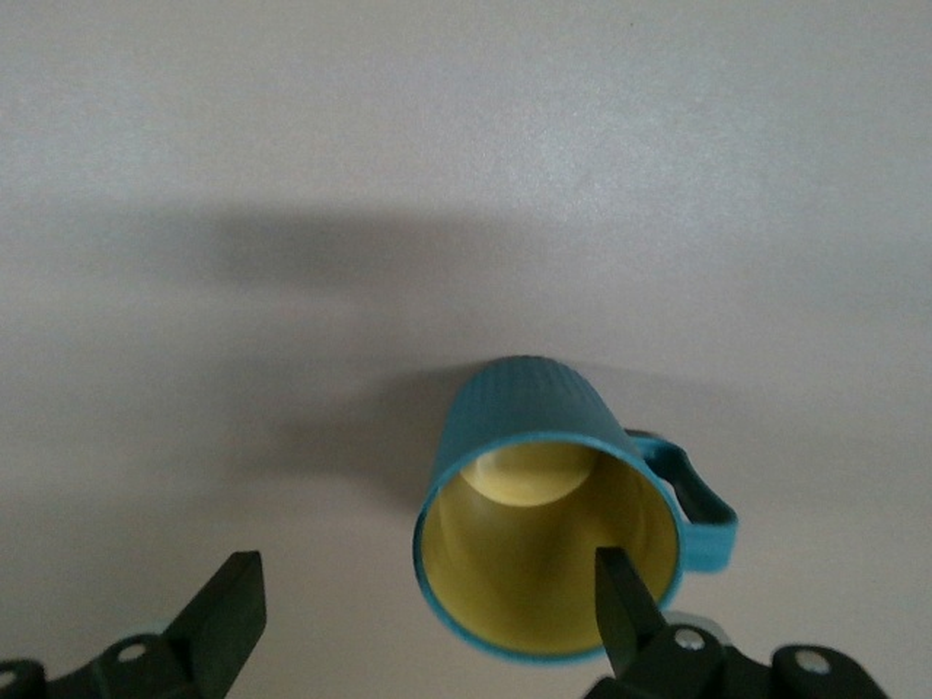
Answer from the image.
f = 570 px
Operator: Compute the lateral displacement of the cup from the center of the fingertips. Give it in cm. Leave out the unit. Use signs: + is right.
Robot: 4
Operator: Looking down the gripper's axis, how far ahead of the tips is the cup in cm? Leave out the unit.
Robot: 9
